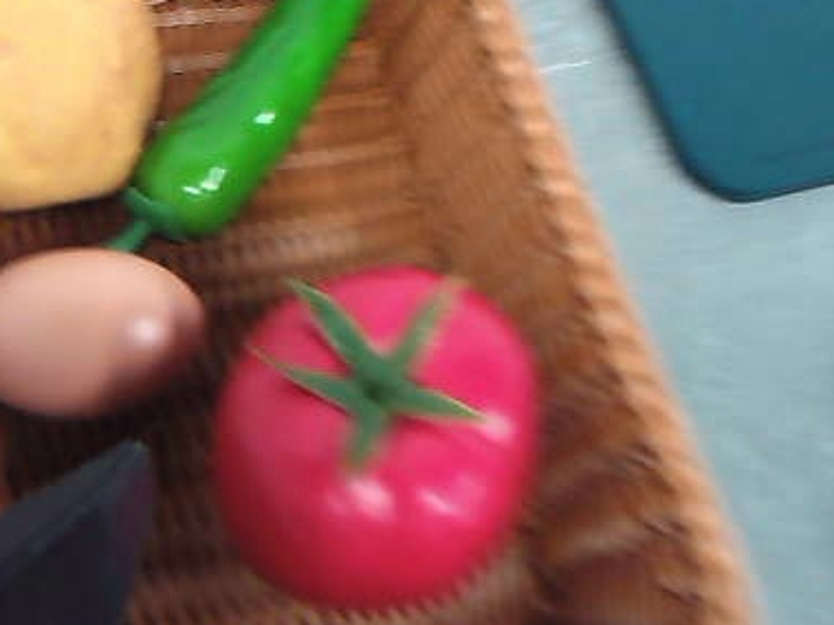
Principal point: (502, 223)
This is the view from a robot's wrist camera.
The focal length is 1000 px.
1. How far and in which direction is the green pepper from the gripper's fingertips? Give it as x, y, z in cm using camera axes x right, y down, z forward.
[-7.0, -8.1, 18.6]
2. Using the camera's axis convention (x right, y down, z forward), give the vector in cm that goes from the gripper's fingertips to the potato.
[-12.5, -7.1, 14.1]
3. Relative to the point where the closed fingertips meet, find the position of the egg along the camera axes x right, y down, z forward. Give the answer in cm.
[-10.8, -0.3, 12.7]
